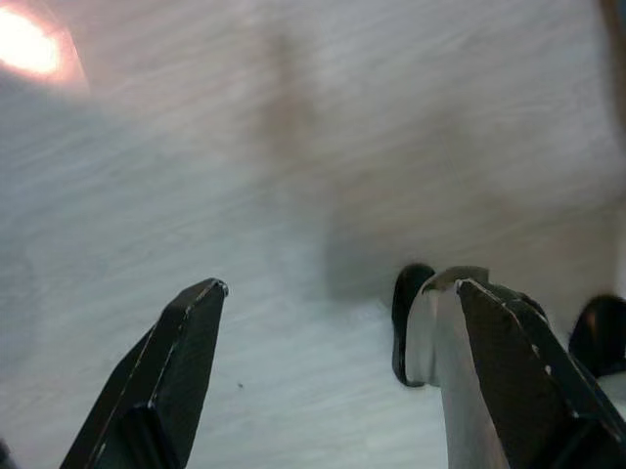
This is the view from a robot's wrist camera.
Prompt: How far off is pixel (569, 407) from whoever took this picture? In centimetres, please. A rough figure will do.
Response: It's roughly 6 centimeters from the lens.

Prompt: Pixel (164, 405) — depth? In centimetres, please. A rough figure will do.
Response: Somewhere near 7 centimeters.

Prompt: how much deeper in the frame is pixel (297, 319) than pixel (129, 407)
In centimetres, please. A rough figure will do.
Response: About 55 centimeters.

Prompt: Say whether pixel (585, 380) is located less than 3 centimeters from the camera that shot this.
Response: no

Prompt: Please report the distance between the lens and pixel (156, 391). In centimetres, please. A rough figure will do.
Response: 7 centimeters or so.

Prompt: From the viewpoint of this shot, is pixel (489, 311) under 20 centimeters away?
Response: yes

